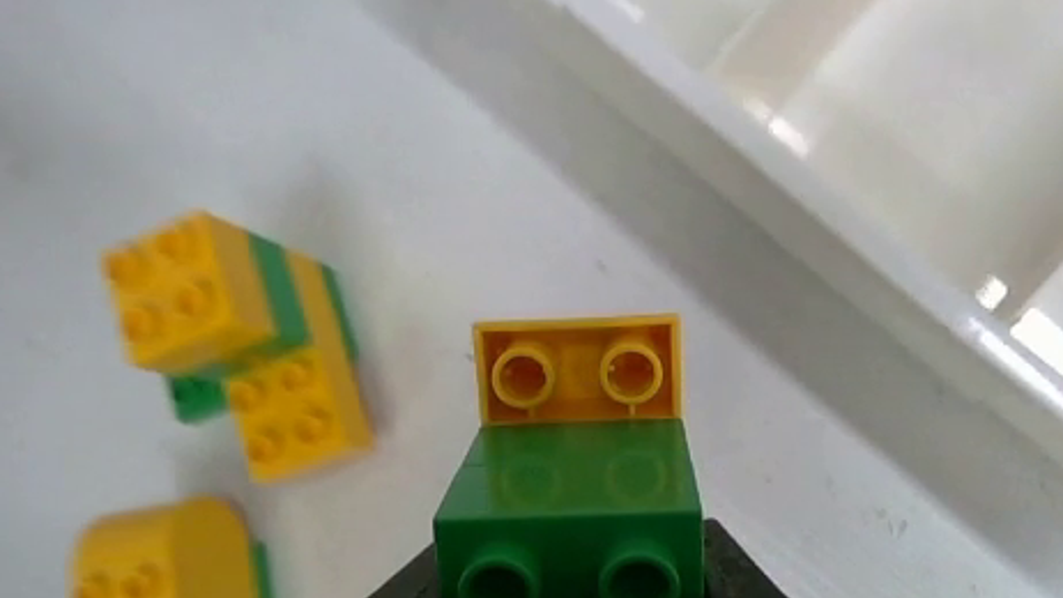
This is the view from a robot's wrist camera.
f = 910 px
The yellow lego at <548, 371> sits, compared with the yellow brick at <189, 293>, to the right in the photo.
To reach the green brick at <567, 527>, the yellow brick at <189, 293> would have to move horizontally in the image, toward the right.
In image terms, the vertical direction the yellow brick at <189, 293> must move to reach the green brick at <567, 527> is down.
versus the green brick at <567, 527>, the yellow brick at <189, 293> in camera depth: farther
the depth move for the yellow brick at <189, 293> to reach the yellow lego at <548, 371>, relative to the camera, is closer
